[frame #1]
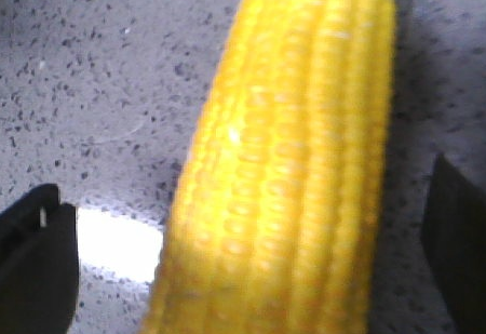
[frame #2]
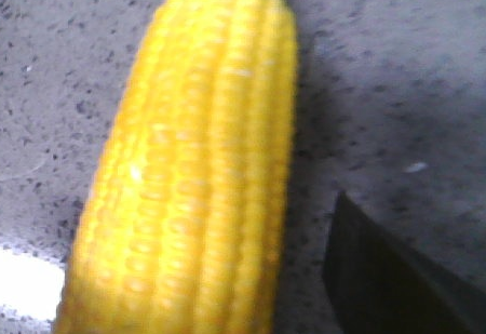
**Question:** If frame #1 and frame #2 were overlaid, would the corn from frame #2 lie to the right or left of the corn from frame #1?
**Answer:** left

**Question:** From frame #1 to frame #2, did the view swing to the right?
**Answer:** yes

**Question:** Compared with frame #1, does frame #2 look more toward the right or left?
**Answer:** right

